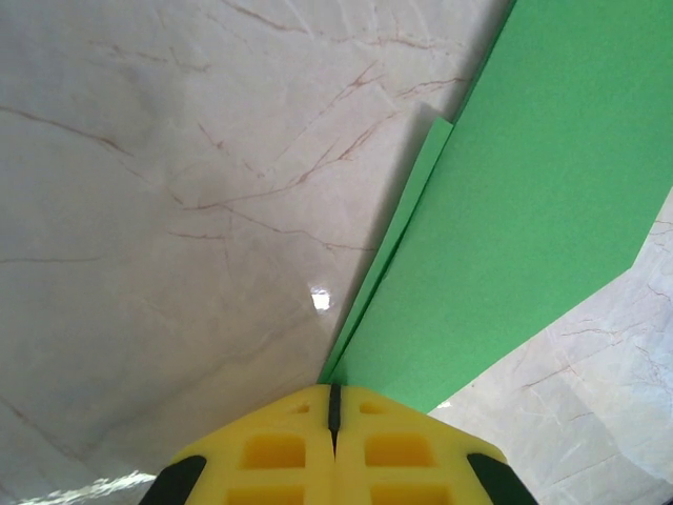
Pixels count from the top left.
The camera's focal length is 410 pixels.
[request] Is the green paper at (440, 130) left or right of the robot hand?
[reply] right
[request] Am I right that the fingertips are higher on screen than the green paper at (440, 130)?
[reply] no
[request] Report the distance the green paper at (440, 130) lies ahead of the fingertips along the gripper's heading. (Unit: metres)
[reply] 0.015
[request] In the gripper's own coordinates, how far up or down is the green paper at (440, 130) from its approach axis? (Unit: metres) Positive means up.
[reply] 0.059
